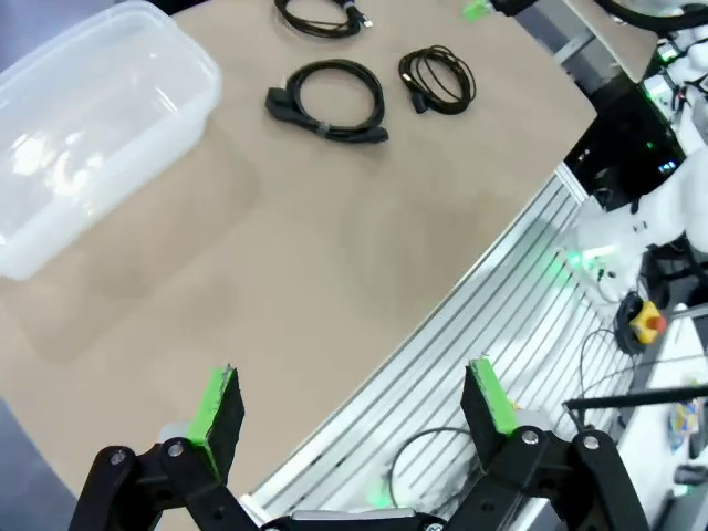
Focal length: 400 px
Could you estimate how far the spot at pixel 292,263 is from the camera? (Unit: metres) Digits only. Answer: 0.463
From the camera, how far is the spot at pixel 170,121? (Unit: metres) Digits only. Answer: 0.341
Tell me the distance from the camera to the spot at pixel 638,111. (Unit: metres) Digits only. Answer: 1.358
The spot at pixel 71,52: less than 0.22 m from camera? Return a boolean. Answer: false
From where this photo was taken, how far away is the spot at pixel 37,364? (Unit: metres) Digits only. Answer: 0.335
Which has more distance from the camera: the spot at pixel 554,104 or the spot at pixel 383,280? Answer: spot at pixel 554,104
